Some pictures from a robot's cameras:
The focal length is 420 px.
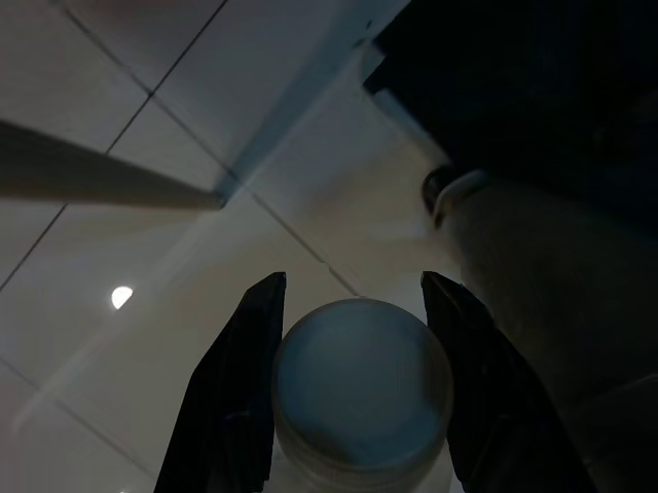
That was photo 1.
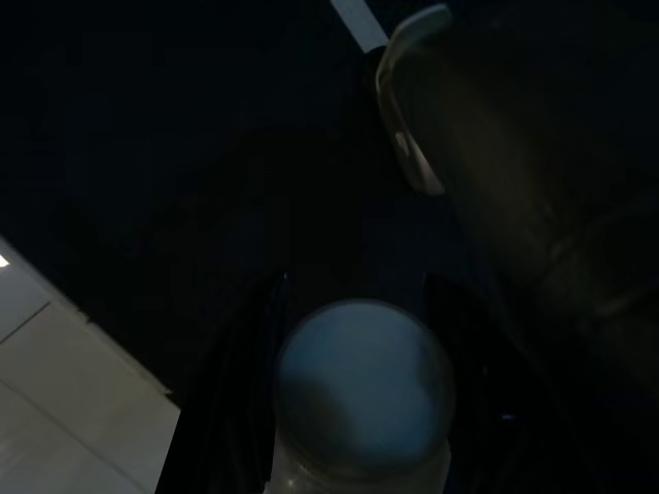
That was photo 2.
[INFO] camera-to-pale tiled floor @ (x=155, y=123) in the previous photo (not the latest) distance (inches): 22
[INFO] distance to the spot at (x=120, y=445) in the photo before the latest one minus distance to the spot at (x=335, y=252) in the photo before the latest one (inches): 6
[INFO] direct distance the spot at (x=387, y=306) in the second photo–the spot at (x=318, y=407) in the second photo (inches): 1
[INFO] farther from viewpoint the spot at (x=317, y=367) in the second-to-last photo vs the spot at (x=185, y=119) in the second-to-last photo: spot at (x=185, y=119) in the second-to-last photo
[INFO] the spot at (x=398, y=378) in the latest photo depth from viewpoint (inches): 3
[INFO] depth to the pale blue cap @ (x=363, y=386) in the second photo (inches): 3
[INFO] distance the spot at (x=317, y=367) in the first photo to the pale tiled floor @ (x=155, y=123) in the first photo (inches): 22
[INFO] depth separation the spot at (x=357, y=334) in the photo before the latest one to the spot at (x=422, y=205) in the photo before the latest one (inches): 19
